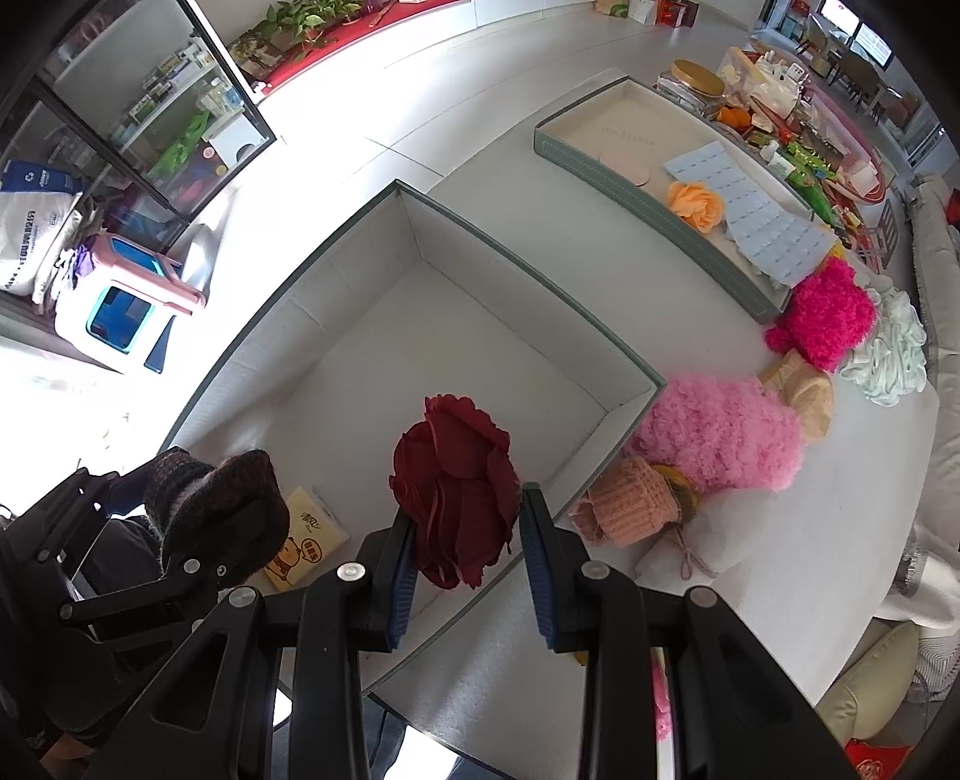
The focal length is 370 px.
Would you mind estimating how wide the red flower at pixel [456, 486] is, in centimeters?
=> I'd put it at 3.6 cm.
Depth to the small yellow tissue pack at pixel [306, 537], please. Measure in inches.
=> It's roughly 9.4 in from the lens.
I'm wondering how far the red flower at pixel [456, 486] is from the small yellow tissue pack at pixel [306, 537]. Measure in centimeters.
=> ~19.1 cm
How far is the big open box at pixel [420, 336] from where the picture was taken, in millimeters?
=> Maybe 280 mm.
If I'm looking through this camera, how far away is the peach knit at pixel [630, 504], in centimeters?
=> 19.5 cm.
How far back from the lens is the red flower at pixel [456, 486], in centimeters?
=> Approximately 10.4 cm.
